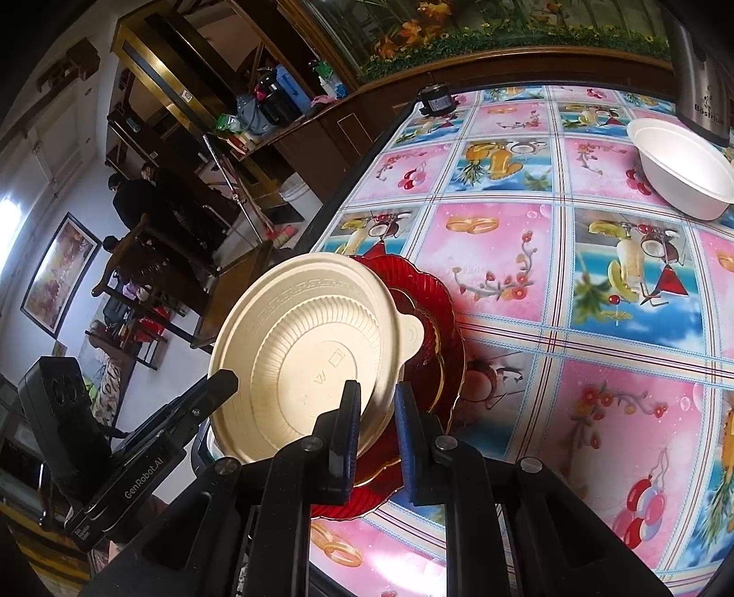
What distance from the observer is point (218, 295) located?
1.116 meters

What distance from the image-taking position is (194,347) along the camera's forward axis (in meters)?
1.012

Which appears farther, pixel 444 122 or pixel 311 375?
pixel 444 122

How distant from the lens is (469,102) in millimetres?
415

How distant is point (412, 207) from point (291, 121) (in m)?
1.495

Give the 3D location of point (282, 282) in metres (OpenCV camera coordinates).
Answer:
(-0.065, -0.024, 0.193)

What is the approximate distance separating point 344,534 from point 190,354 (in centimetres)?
240.8

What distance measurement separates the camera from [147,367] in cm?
245.4

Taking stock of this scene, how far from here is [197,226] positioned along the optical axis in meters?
2.605

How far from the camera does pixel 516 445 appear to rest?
0.476 ft

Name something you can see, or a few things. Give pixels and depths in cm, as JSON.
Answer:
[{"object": "worktop", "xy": [542, 276], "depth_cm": 19.2}]

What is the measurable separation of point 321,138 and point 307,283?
143.7 centimetres

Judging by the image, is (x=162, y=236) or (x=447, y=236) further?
(x=162, y=236)

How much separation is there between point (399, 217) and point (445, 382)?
21.4 centimetres

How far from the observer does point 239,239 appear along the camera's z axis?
8.627 ft

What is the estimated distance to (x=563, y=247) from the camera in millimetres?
192

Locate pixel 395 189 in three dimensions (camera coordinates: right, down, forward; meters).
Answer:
(0.028, -0.168, 0.349)

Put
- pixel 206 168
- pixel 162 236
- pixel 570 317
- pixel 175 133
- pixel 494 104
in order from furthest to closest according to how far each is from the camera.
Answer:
pixel 206 168 → pixel 175 133 → pixel 162 236 → pixel 494 104 → pixel 570 317
